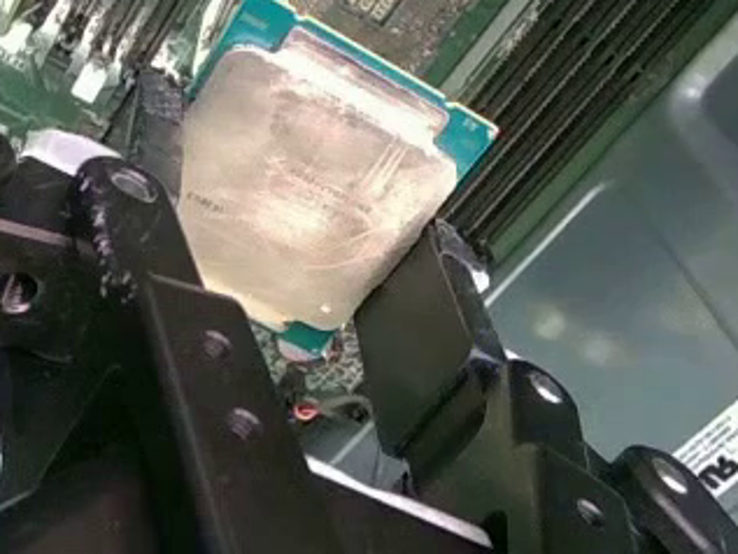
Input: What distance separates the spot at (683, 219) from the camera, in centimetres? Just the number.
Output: 26.1
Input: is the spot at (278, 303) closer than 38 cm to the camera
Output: yes
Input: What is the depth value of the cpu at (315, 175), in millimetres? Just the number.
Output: 142
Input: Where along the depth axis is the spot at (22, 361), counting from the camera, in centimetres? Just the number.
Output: 10.4
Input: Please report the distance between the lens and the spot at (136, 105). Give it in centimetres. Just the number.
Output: 13.4
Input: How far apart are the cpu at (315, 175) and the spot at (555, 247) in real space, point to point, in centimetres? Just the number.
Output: 17.3
